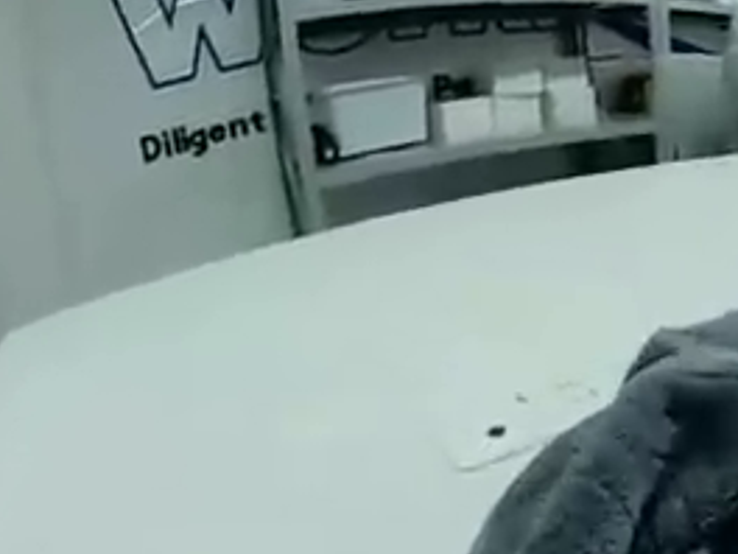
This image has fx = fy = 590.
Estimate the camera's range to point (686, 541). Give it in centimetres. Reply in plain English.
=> Point (686, 541) is at a depth of 16.1 cm.
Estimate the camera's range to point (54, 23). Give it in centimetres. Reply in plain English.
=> Point (54, 23) is at a depth of 201.5 cm.
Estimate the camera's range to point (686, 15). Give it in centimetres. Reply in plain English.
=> Point (686, 15) is at a depth of 271.1 cm.
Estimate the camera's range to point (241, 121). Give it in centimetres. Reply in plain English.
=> Point (241, 121) is at a depth of 238.4 cm.
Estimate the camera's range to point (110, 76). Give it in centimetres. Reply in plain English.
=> Point (110, 76) is at a depth of 216.2 cm.
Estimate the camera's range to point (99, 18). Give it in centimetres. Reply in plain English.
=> Point (99, 18) is at a depth of 208.6 cm.
